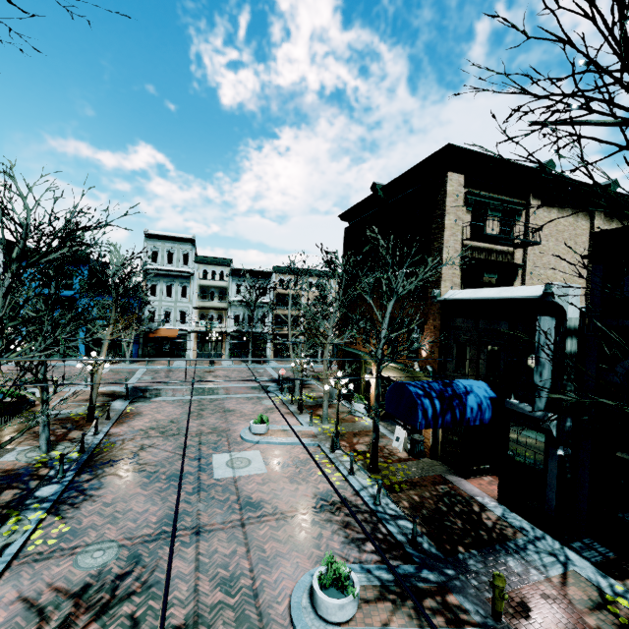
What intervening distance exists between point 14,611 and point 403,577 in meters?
8.63

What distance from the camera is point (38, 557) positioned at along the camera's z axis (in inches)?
315

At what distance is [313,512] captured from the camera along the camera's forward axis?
10398 mm

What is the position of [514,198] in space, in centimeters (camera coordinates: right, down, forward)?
(996, -580, 1566)

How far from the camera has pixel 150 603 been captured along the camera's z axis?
695 cm

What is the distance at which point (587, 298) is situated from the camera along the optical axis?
57.6ft

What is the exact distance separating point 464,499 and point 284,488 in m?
6.55

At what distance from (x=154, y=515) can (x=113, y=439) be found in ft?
22.6

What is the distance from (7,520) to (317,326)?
44.6 feet

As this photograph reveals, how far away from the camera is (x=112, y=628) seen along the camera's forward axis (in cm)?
639

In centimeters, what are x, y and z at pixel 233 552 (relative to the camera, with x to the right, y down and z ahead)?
(-220, 645, 852)

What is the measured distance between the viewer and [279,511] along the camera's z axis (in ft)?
34.0

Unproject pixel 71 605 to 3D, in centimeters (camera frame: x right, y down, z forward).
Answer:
(-527, 631, 681)

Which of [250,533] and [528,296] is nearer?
[250,533]

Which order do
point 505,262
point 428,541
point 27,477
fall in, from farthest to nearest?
1. point 505,262
2. point 27,477
3. point 428,541

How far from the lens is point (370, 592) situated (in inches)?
292

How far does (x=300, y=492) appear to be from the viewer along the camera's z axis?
1147 cm

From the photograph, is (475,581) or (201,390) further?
(201,390)

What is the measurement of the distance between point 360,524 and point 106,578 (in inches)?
347

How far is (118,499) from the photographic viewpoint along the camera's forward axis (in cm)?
1051

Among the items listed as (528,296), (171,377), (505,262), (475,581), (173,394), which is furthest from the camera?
(171,377)

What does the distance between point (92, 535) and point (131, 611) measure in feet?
10.3

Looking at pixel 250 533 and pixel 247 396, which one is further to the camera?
pixel 247 396
